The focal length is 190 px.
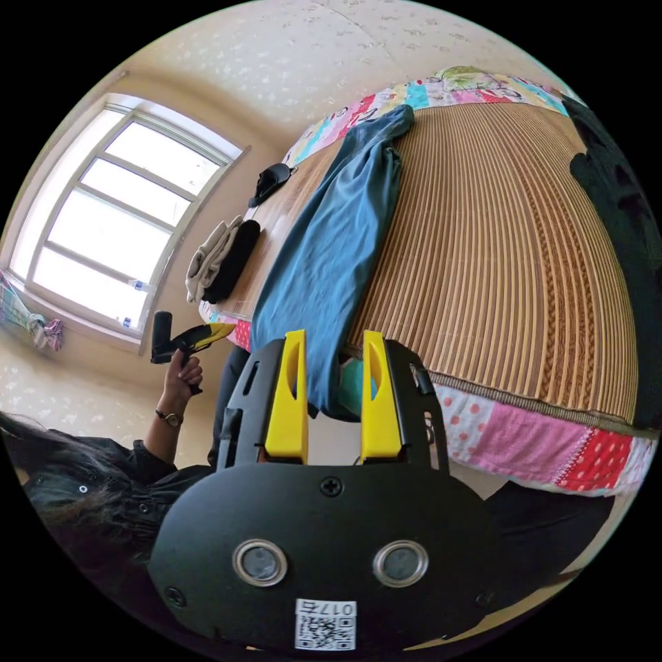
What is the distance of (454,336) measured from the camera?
0.561 ft

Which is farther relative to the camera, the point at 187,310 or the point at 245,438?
the point at 187,310

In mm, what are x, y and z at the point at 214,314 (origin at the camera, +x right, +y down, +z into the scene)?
(-448, -89, 654)

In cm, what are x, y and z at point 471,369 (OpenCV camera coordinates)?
(12.8, 2.9, 15.1)

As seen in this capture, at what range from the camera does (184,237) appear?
3.268ft

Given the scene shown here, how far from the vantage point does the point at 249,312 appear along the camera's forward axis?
46.1cm

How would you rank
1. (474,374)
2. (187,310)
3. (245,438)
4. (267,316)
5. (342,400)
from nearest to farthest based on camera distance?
(245,438) < (474,374) < (342,400) < (267,316) < (187,310)

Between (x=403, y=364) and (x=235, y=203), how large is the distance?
165.6 cm

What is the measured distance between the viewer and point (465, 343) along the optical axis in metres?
0.162

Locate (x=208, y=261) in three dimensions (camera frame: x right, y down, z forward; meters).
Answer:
(-0.395, -0.241, 0.514)

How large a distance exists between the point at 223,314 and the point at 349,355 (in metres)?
0.528

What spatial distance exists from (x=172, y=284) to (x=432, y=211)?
1480 millimetres

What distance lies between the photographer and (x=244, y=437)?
0.061 m

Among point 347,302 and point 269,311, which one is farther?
point 269,311

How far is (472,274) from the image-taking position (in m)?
0.172

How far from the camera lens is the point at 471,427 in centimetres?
14.1

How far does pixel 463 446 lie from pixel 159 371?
160.4 centimetres

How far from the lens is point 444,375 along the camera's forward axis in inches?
6.58

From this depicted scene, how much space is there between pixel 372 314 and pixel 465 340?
113 mm

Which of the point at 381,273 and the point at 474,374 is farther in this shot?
the point at 381,273

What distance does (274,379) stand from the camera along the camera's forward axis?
83mm

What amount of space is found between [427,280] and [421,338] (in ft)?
0.232

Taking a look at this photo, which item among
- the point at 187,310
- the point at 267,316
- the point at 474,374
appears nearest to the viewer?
the point at 474,374
